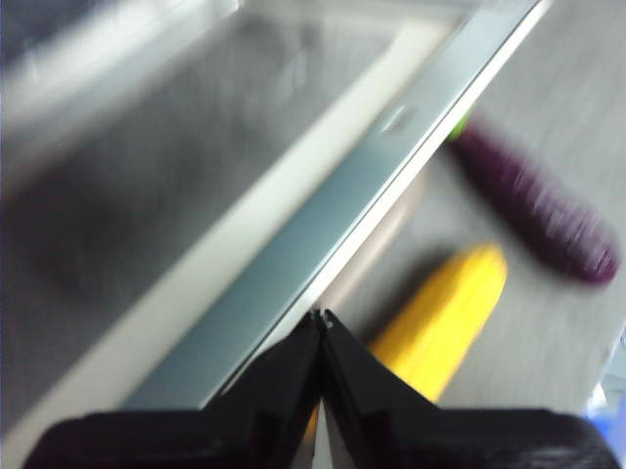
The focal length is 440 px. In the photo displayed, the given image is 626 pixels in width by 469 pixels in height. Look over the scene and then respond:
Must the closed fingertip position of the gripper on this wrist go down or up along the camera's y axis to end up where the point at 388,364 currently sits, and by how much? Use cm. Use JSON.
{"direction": "down", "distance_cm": 3.9}

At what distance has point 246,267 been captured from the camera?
145 mm

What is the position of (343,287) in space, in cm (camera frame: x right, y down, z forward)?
(1.4, 3.1, 26.3)

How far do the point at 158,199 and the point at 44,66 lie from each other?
87 millimetres

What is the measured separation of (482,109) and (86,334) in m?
0.300

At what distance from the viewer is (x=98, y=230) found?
0.786 ft

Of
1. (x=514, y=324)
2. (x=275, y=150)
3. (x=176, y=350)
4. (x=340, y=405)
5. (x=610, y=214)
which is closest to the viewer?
(x=340, y=405)

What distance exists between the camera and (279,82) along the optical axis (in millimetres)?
290

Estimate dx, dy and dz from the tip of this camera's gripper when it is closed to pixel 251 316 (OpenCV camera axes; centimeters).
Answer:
(-2.1, -0.6, 0.5)

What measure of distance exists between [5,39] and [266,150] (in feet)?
0.474

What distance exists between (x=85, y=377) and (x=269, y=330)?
0.063m

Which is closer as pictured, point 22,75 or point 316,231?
point 316,231

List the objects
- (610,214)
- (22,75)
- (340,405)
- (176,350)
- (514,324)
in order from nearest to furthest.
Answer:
(340,405)
(176,350)
(22,75)
(514,324)
(610,214)

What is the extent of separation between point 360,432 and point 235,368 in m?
0.055

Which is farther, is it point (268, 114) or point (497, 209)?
point (497, 209)

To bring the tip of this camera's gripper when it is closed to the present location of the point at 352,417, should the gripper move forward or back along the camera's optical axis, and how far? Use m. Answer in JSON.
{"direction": "back", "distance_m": 0.046}

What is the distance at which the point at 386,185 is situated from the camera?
141 millimetres

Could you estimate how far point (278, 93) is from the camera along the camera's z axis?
0.946ft

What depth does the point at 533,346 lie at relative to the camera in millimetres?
303

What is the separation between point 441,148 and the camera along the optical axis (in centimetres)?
31.5

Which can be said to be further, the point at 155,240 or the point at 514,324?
the point at 514,324

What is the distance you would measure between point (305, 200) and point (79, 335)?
150 mm

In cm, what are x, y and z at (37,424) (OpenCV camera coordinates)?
(-8.3, 5.6, 13.1)

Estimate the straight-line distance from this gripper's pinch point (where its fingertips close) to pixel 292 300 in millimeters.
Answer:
14

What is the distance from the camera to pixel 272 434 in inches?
2.66

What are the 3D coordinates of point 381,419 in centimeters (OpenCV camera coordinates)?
(0.8, 2.4, 5.9)

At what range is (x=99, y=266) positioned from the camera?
0.236 m
